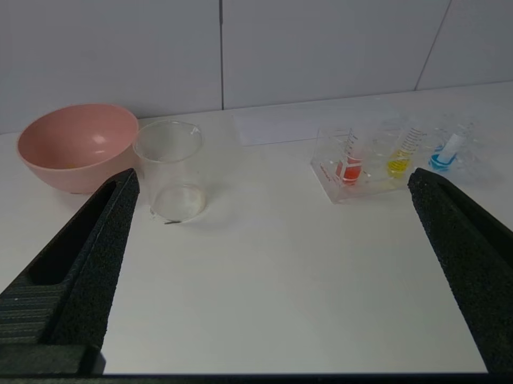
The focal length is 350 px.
the pink bowl width estimate: 135 mm
the pink bowl observed depth: 490 mm
